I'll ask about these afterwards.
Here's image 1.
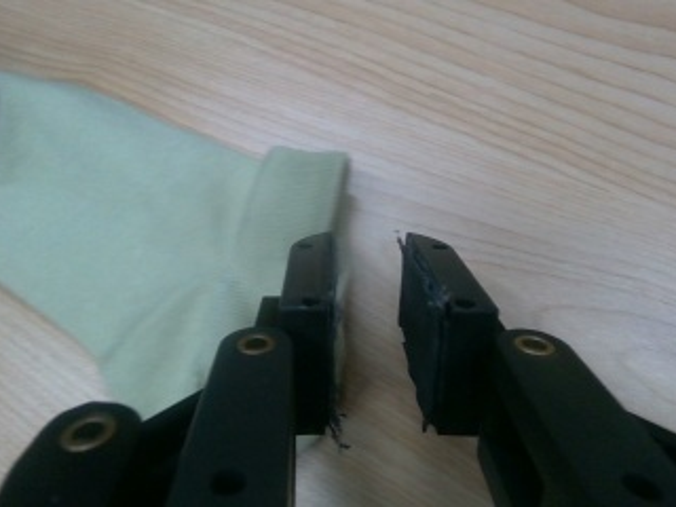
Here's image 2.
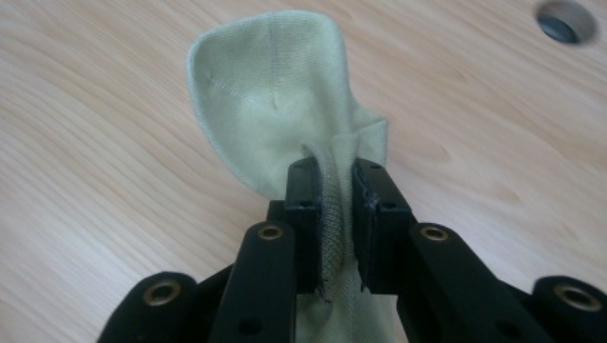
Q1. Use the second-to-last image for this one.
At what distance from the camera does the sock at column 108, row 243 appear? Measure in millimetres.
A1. roughly 128mm

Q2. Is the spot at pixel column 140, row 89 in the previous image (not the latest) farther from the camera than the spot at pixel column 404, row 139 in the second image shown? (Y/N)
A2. N

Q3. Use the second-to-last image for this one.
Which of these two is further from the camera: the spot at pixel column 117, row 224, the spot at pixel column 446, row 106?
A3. the spot at pixel column 446, row 106

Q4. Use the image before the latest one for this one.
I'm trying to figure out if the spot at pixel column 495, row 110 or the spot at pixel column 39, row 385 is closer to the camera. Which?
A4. the spot at pixel column 39, row 385

